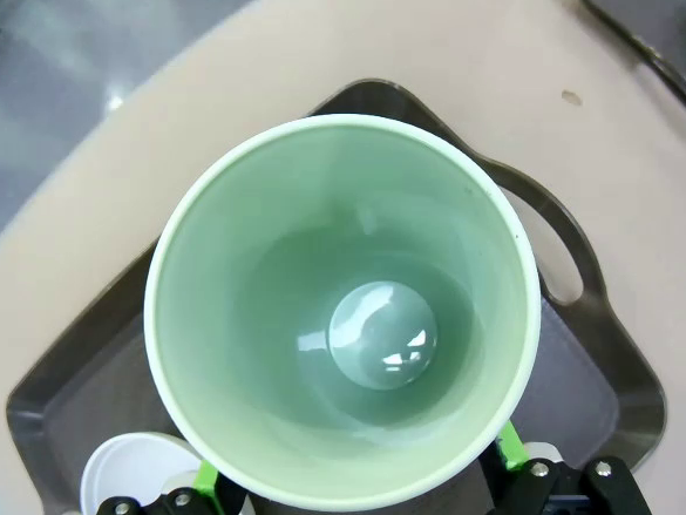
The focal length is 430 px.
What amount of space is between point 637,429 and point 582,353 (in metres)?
0.065

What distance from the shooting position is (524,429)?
0.727 ft

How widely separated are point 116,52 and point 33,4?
1065 mm

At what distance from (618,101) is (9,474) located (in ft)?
1.920

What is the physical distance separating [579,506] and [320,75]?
29.7cm

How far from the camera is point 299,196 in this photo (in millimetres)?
115

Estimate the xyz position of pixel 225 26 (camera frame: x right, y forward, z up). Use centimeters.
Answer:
(-9.7, 31.4, 19.5)

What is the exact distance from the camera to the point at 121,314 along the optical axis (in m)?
0.255

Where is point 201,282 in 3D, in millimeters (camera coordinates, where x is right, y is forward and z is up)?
(-35, 102, -6)

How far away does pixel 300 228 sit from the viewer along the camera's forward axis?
0.423 ft

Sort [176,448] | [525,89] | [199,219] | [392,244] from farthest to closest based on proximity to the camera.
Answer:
[525,89] > [176,448] > [392,244] > [199,219]

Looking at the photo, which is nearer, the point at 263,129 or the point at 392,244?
the point at 392,244

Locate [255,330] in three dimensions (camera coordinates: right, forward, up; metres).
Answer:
(-0.028, 0.134, -0.023)

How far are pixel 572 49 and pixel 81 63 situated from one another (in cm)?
182.4

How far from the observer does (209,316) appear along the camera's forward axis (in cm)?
10.7

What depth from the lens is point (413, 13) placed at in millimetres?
302

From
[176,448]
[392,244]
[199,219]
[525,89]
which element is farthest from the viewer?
[525,89]

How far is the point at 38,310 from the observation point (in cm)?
26.8

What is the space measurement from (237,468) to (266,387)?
0.166ft

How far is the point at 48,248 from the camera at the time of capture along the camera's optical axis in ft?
0.919

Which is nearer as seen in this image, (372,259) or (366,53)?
(372,259)

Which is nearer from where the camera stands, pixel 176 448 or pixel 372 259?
pixel 372 259

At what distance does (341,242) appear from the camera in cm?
14.9
